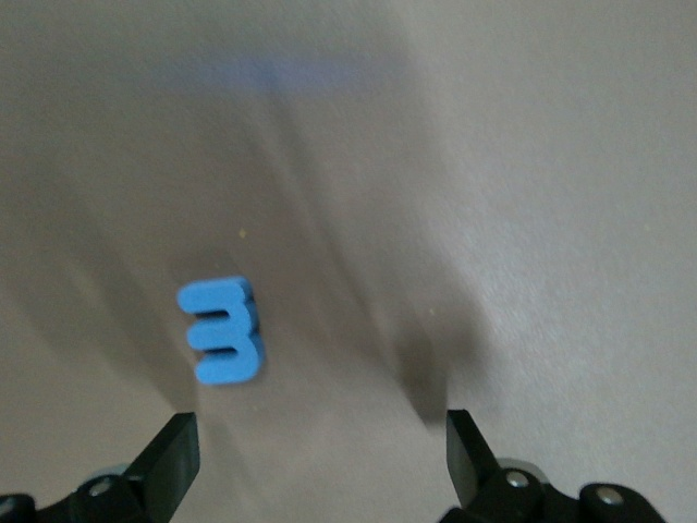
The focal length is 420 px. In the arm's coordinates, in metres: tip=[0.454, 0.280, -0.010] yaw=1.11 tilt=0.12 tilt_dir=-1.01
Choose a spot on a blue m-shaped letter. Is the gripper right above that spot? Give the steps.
Blue m-shaped letter: at (222, 331)
Spot straight below the gripper: (323, 416)
Error right in the image ≈ -0.033 m
Error up in the image ≈ 0.039 m
Image right, in the arm's axes = (cos(yaw), sin(yaw)) = (cos(1.11), sin(1.11)) = (0.445, 0.896)
Image up, in the arm's axes = (-sin(yaw), cos(yaw)) = (-0.896, 0.445)
Move = error right × image right + error up × image up = -0.033 × (0.445, 0.896) + 0.039 × (-0.896, 0.445) = (-0.050, -0.012) m
Target = tip + move = (0.454, 0.280) + (-0.050, -0.012) = (0.404, 0.268) m
Length of the move = √((-0.050)² + (-0.012)²) = 0.051 m
Lined up (within 0.02 m)? 0.051 ≥ 0.02, so no
